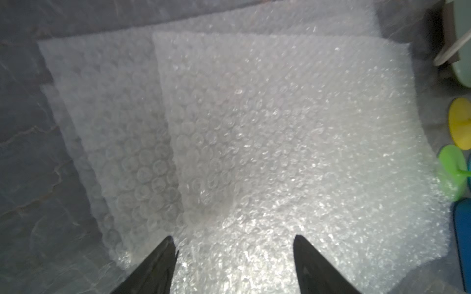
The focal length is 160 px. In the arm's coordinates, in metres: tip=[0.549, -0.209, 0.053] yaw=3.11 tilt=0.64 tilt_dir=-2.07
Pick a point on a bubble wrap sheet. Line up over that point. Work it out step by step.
Bubble wrap sheet: pixel (103, 96)
Where the gripper would land: (218, 219)
Error right in the picture ≈ -0.083 m
Error up in the picture ≈ 0.085 m
Picture right, in the arm's axes = (cos(yaw), sin(yaw)) = (cos(3.11), sin(3.11)) = (-1.000, 0.032)
Picture up, in the arm's axes = (-sin(yaw), cos(yaw)) = (-0.032, -1.000)
Move = error right × picture right + error up × picture up = -0.083 × (-1.000, 0.032) + 0.085 × (-0.032, -1.000) = (0.080, -0.088) m
Goal = tip + move = (0.549, -0.209) + (0.080, -0.088) = (0.629, -0.297) m
Length of the move = √(0.080² + (-0.088)²) = 0.119 m
Lined up to begin with (within 0.02 m)? 0.119 ≥ 0.02, so no
